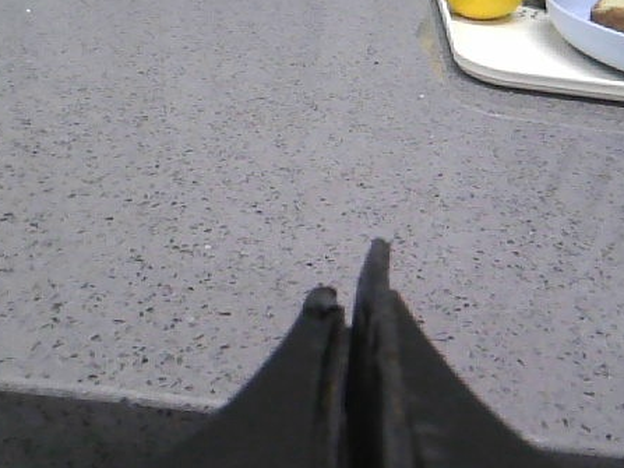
From where the picture was taken, pixel (x=20, y=165) is about 28 centimeters away.
By my estimate, pixel (x=53, y=356) is 20 centimeters from the camera.
Looking through the camera, pixel (x=267, y=391) is about 9 centimeters away.
distance from pixel (x=459, y=106) to pixel (x=267, y=391) is roughly 33 centimeters
